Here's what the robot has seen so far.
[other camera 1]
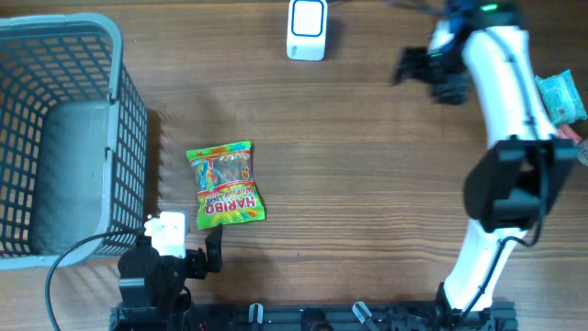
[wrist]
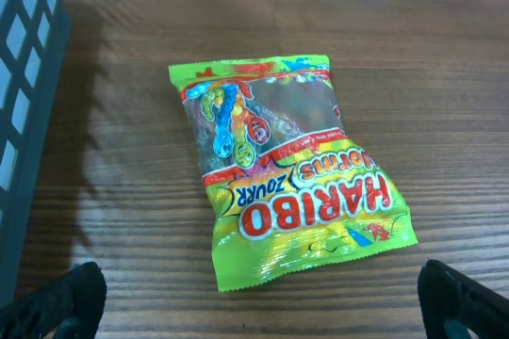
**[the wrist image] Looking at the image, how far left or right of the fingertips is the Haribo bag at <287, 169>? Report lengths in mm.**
16mm right

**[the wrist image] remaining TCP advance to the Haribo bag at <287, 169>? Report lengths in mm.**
around 111mm

